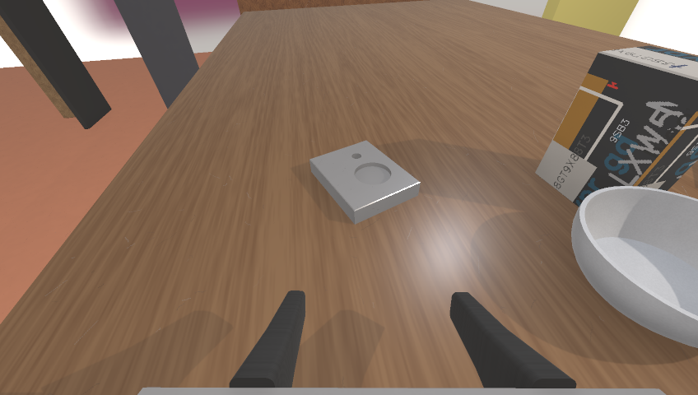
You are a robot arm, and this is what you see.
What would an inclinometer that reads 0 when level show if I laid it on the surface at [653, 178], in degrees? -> 90
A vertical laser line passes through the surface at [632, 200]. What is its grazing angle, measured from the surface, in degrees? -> 11
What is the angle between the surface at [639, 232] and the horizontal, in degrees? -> 52
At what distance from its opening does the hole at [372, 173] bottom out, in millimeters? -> 4
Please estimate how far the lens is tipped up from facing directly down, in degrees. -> 48
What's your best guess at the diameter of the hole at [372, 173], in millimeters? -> 27
